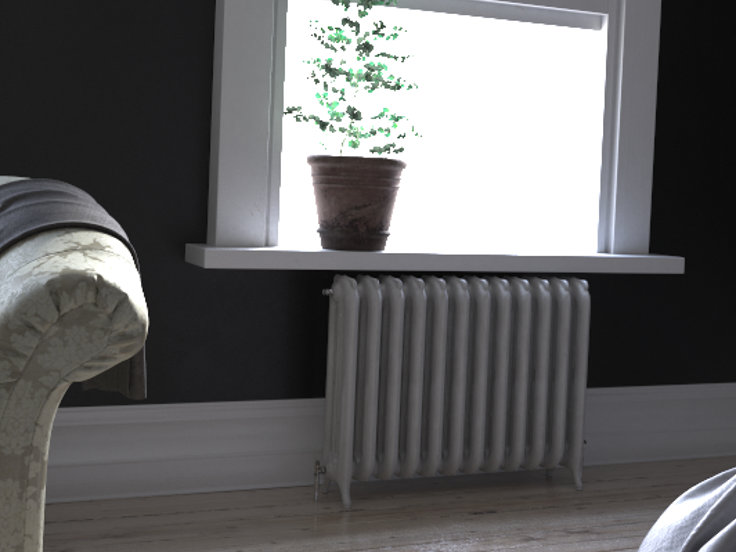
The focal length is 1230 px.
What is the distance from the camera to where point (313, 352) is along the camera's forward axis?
4749mm

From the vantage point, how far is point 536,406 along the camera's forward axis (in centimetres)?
470

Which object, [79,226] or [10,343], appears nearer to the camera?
[10,343]

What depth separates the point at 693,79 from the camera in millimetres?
5261

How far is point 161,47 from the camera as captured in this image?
4.44m

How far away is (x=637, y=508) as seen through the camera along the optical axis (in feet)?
14.8

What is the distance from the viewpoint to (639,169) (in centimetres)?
504

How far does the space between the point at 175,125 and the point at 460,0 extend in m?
1.21

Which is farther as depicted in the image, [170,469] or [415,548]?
[170,469]

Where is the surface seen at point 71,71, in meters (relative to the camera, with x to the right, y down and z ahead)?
(-1.02, -0.71, 4.34)

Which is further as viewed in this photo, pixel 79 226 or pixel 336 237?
pixel 336 237

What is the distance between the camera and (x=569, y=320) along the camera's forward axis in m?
4.69

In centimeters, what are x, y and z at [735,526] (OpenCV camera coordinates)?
(71, 49, 234)

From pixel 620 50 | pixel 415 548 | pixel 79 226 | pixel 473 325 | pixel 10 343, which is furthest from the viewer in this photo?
pixel 620 50

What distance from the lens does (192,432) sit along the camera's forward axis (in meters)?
4.59

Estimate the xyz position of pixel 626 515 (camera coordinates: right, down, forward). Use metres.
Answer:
(0.94, 0.87, 4.42)

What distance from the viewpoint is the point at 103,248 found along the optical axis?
2995 mm

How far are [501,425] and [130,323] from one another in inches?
84.8

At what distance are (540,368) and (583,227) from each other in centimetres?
89

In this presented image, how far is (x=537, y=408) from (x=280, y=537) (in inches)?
46.3

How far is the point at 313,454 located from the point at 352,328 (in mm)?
635

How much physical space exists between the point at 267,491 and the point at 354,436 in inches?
14.9

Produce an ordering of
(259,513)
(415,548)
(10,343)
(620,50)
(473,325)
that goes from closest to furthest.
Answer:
(10,343), (415,548), (259,513), (473,325), (620,50)
